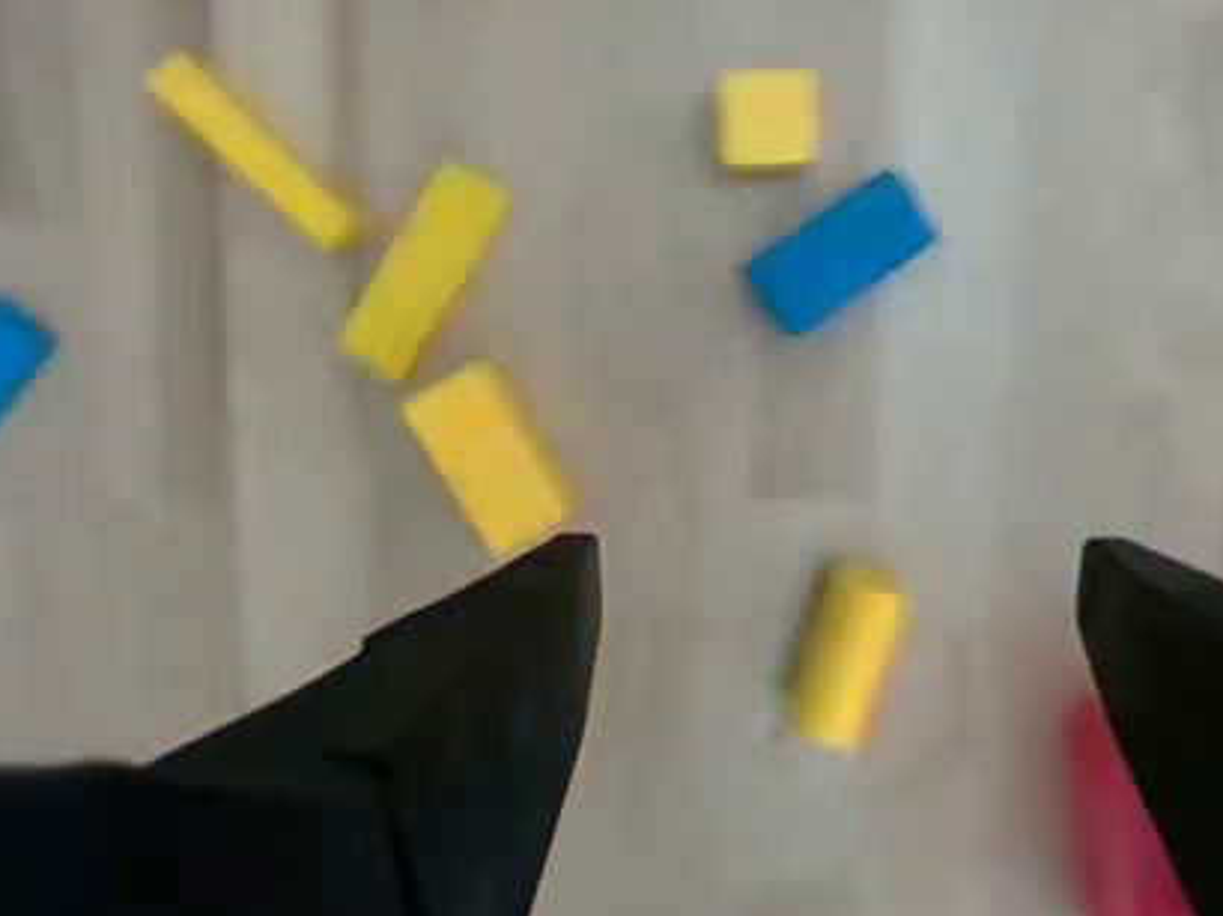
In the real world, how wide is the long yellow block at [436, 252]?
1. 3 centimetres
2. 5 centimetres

1.

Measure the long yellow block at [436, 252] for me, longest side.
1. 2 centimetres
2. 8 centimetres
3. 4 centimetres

2.

